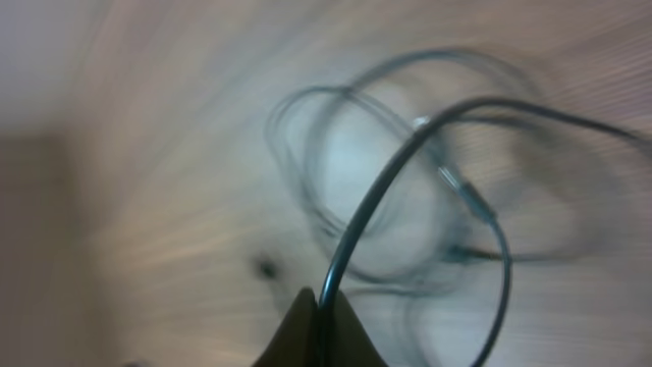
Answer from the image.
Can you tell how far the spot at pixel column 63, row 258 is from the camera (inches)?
Maybe 30 inches.
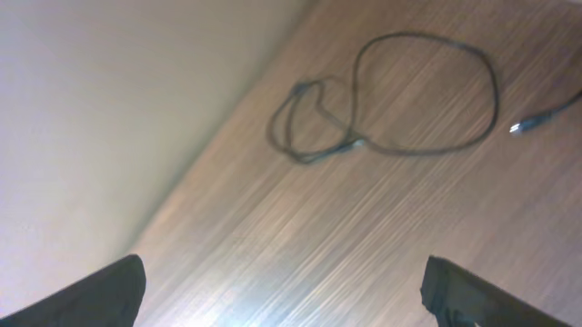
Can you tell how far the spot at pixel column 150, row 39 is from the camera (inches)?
Maybe 12 inches.
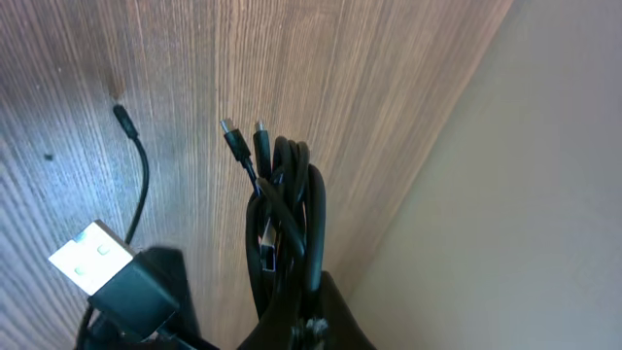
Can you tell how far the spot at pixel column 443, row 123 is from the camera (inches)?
Maybe 20 inches.
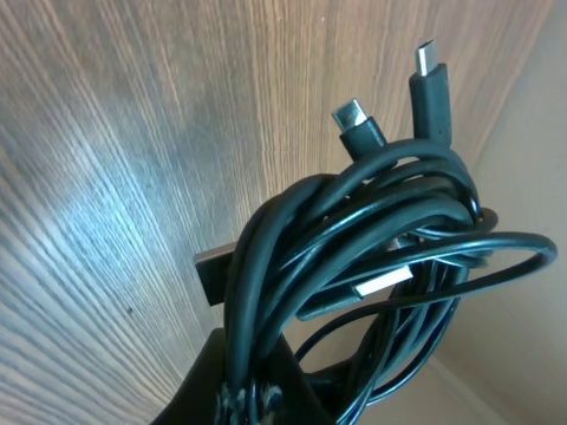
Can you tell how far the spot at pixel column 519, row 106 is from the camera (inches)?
Maybe 20 inches.
